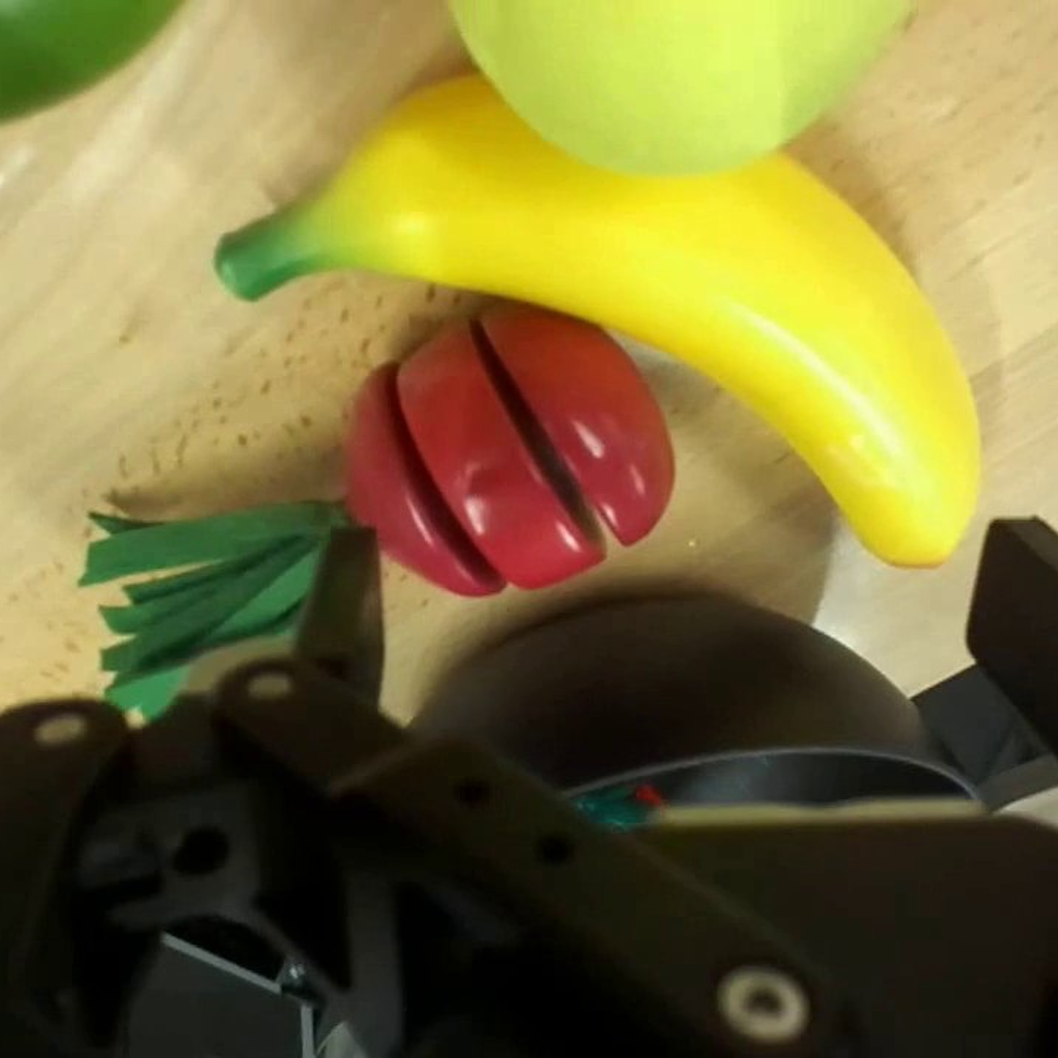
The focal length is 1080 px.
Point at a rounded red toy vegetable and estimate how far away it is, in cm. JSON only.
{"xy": [509, 435], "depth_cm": 18.5}
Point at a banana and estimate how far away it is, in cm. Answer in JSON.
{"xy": [731, 266], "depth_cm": 16.6}
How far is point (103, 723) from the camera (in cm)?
10.3
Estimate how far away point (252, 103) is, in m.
0.170
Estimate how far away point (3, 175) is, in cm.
17.2
